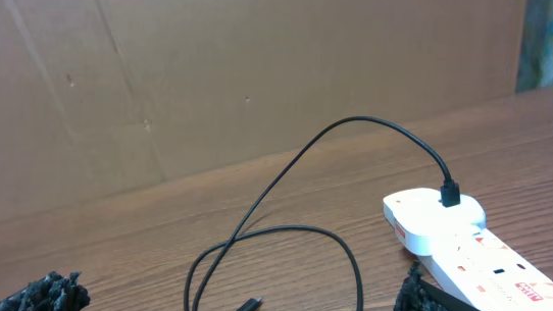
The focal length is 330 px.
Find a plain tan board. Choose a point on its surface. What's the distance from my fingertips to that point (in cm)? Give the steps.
Where the fingertips would meet: pixel (238, 292), depth ≈ 9.5 cm
Plain tan board: pixel (256, 63), depth ≈ 56.9 cm
Ahead = object depth - fingertip depth = 56.9 - 9.5 = 47.4 cm
Right of the fingertips ≈ 3.1 cm
Down from the fingertips ≈ -21.9 cm
Straight-line distance = √(ahead² + right² + down²) = √(47.4² + 3.1² + (-21.9)²) = 52.3 cm
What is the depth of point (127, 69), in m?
0.57
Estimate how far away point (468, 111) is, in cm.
57.8
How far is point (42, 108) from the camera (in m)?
0.60
